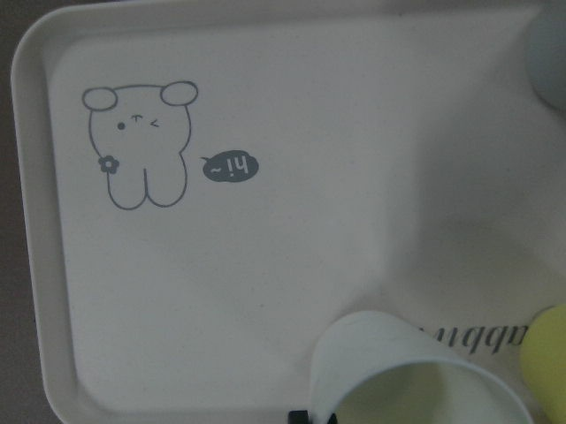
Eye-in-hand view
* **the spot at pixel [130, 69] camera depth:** 21 centimetres.
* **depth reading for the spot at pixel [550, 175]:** 20 centimetres.
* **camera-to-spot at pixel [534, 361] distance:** 19 centimetres.
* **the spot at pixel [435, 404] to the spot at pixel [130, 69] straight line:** 23 centimetres.
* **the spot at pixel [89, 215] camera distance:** 22 centimetres.
